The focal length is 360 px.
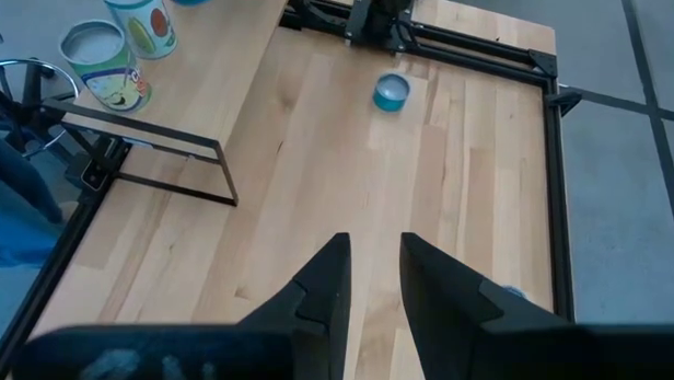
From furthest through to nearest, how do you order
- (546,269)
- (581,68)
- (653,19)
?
(653,19), (581,68), (546,269)

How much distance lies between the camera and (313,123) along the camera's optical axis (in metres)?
0.637

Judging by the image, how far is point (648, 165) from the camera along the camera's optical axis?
180.1cm

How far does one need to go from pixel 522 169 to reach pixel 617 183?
1.501 meters

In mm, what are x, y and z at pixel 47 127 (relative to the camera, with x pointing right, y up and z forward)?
(-1073, 231, 1294)

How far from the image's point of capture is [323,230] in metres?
0.558

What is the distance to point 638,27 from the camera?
2.273 metres

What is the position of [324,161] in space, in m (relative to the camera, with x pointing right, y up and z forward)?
(-0.022, 0.049, 0.608)

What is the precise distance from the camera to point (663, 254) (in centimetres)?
159.2

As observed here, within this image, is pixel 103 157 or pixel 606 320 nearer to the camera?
pixel 103 157

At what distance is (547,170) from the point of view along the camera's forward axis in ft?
2.145

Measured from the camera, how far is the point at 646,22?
230.3 cm

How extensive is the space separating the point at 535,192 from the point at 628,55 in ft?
7.376

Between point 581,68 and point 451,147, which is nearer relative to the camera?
point 451,147

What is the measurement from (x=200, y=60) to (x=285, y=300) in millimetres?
492

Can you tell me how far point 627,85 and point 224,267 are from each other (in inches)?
98.70

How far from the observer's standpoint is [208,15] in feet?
1.683

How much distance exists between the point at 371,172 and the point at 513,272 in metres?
0.281

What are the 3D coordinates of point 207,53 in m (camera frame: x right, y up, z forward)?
(-0.179, 0.189, 0.486)

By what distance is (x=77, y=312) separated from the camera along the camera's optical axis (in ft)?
1.540

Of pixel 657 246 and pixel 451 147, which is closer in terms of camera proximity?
pixel 451 147

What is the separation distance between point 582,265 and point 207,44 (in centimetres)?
169.2

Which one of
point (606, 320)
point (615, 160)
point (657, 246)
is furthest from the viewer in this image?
point (615, 160)
